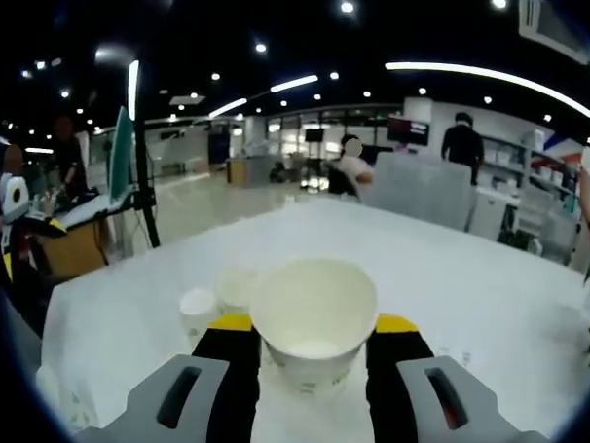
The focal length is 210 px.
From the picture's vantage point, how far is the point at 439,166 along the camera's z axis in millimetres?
670

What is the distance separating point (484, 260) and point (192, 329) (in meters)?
0.694

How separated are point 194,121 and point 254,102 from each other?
1901 millimetres

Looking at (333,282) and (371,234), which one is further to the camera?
(371,234)

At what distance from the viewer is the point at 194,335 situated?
0.199 metres

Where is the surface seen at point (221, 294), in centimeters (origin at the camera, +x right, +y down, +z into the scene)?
(-9.1, 8.8, 23.0)

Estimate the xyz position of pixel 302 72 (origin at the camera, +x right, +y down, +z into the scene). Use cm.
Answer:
(9.2, -317.0, 355.9)

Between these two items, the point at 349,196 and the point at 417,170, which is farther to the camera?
the point at 349,196

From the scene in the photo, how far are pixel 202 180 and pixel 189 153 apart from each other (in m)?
0.941

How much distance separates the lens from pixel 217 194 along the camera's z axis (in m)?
4.622

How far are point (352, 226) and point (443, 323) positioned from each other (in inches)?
17.53

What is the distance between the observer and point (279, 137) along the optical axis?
221.02 inches

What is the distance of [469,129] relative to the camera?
4.423 feet

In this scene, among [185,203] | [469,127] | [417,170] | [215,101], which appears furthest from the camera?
[215,101]

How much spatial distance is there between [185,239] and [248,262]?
0.819ft

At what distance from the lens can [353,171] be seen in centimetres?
199.3

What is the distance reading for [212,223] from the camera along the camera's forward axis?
3.000 m

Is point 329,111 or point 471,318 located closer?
point 471,318

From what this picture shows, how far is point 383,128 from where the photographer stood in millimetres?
4605

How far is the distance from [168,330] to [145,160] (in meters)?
0.532

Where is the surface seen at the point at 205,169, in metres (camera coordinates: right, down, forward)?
(-2.684, -1.533, 5.645)

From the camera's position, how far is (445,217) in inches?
26.26

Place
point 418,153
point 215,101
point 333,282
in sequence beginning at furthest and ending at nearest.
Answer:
point 215,101 → point 418,153 → point 333,282
